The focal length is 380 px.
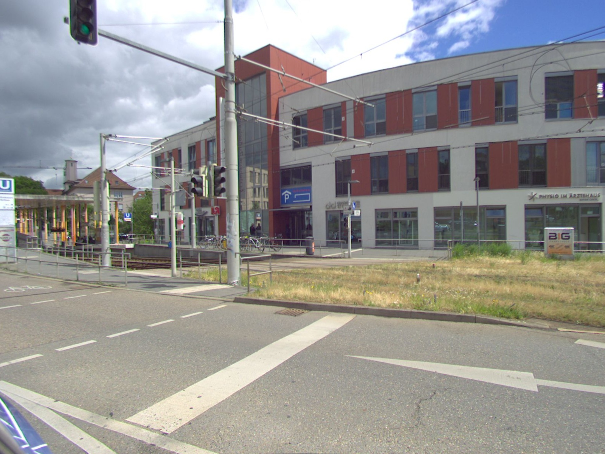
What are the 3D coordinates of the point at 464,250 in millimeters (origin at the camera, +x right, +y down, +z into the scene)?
(7551, 1067, 17517)

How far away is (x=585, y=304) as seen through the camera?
721 cm

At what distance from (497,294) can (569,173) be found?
1893 centimetres

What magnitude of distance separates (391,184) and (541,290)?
1823 cm

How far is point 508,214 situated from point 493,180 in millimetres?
2277

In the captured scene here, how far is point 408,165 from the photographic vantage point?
25.7 metres

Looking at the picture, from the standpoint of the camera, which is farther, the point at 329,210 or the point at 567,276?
the point at 329,210

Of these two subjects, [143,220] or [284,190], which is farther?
[143,220]

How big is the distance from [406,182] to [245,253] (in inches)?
714

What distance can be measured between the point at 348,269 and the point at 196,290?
6.44 metres

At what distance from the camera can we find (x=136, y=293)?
971cm

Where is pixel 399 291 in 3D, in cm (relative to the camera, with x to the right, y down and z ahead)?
(238, 153, 923)

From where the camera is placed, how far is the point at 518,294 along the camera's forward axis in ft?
27.3

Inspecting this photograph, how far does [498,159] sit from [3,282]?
2545 cm

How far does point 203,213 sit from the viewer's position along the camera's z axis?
39.8 metres

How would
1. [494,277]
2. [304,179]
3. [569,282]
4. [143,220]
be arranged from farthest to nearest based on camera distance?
1. [143,220]
2. [304,179]
3. [494,277]
4. [569,282]

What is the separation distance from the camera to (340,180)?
28365 mm

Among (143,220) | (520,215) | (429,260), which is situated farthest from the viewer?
(143,220)

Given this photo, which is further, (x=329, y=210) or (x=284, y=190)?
(x=284, y=190)

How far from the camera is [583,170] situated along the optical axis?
73.8ft

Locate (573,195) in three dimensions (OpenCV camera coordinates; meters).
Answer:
(16.41, -1.89, 22.62)

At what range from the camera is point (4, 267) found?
17229 mm

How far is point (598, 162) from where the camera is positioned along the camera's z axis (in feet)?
74.3
